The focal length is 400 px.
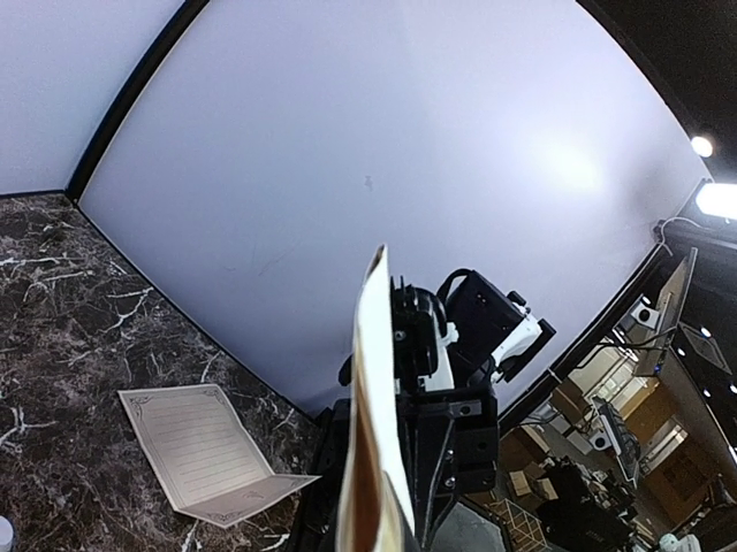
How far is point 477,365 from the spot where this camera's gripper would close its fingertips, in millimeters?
210

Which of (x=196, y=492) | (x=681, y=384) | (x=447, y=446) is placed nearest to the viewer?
(x=447, y=446)

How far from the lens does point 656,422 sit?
4417 millimetres

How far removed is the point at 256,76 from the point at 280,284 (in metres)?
0.39

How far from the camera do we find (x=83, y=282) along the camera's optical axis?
0.53 m

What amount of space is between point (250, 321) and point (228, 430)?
25.5 centimetres

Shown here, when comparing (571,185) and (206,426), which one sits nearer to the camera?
(206,426)

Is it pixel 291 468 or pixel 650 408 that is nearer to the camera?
pixel 291 468

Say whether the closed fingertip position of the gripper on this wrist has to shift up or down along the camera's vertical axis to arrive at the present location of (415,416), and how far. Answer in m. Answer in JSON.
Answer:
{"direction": "down", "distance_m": 0.024}

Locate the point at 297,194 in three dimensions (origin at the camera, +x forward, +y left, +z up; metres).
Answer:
(0.685, 0.108, 0.146)

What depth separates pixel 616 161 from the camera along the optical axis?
609mm

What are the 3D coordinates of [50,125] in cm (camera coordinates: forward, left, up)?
(52.4, 55.5, 27.3)

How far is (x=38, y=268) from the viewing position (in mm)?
461

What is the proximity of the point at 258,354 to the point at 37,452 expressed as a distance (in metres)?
0.49

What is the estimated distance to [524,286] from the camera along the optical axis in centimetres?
67.8

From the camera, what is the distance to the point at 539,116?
612 millimetres

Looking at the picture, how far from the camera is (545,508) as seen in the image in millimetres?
2753

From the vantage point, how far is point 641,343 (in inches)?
24.82

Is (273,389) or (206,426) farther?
(273,389)

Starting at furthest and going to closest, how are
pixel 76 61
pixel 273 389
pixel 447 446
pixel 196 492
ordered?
pixel 273 389 > pixel 76 61 > pixel 196 492 > pixel 447 446

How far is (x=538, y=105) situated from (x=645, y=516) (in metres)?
5.79

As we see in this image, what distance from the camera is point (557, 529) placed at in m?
2.59

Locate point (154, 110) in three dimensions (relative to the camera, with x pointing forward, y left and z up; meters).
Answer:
(0.676, 0.410, 0.336)

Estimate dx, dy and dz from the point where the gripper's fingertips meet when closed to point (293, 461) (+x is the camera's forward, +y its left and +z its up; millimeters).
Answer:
(479, 106, -236)

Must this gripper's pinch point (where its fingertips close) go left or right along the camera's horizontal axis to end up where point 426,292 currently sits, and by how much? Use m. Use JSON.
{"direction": "right", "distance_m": 0.031}

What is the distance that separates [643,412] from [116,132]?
21.876 feet

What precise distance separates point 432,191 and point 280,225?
276mm
